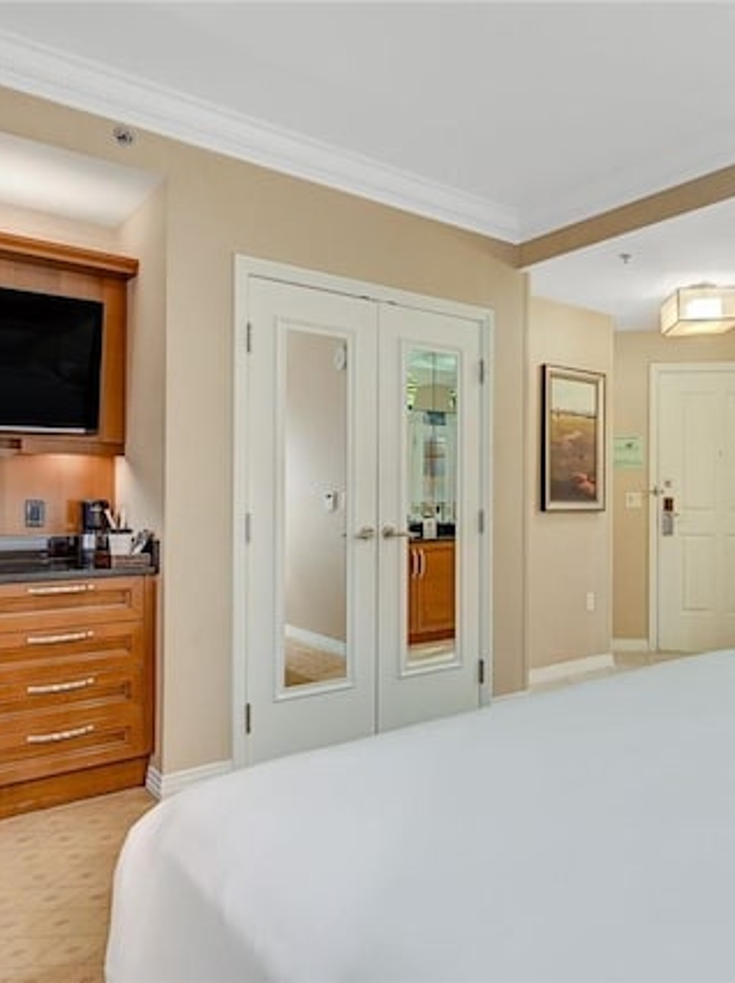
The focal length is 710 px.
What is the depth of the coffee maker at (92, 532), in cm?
319.5
